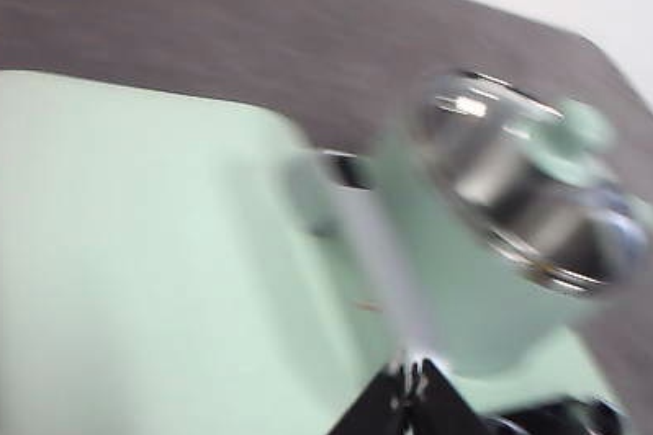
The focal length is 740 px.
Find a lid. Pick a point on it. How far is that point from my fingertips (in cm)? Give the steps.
Where the fingertips would meet: at (414, 385), depth ≈ 12.3 cm
Lid: at (514, 164), depth ≈ 37.5 cm
Forward = object depth - fingertip depth = 37.5 - 12.3 = 25.2 cm
Right of the fingertips ≈ 5.3 cm
Down from the fingertips ≈ -5.1 cm
Total distance = √(forward² + right² + down²) = √(25.2² + 5.3² + (-5.1)²) = 26.3 cm
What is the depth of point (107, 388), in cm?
25.3
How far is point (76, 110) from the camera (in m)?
0.329
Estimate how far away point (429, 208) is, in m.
0.350
